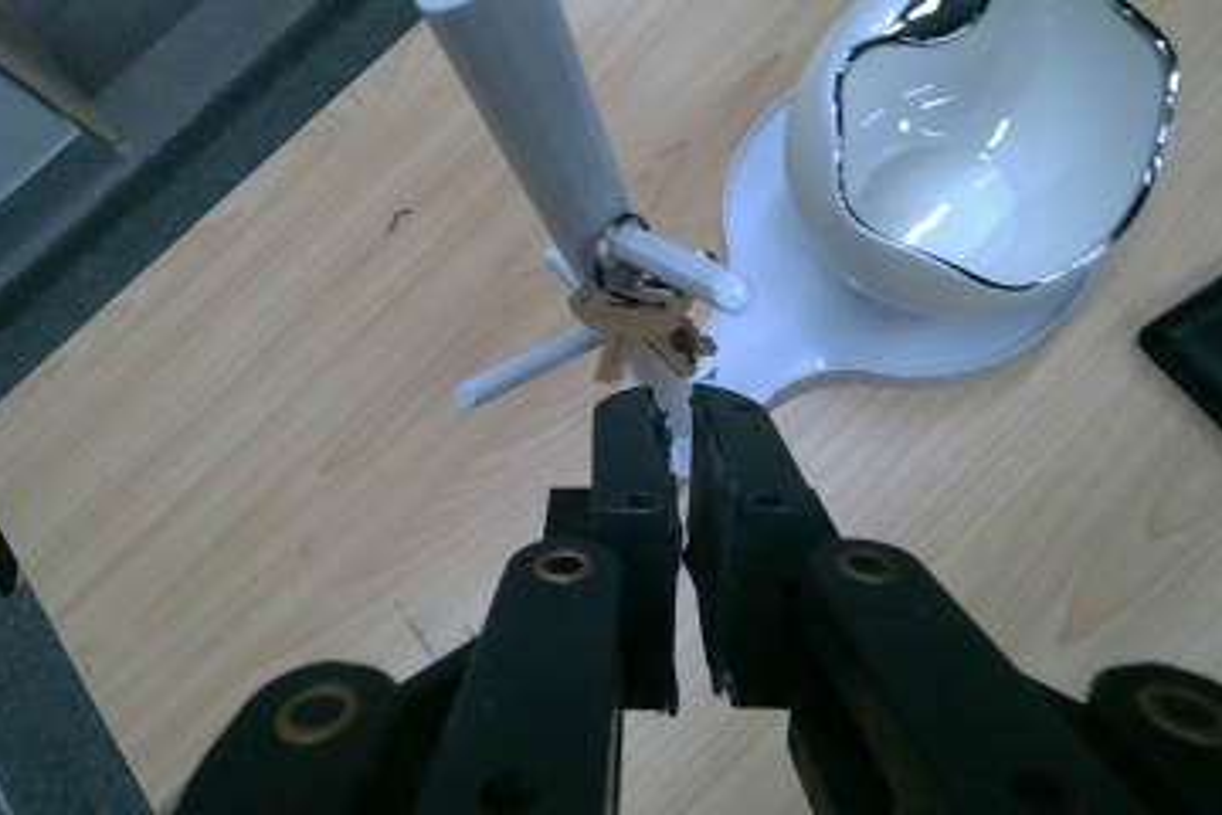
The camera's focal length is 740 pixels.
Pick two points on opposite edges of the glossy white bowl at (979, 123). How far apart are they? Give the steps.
Physical span ≈ 13.4 cm
Edges: (785, 156), (1159, 156)
Span in pixels = 1159 − 785 = 374 px
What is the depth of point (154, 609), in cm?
37.1
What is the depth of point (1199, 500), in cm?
29.5
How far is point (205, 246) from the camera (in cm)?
42.9
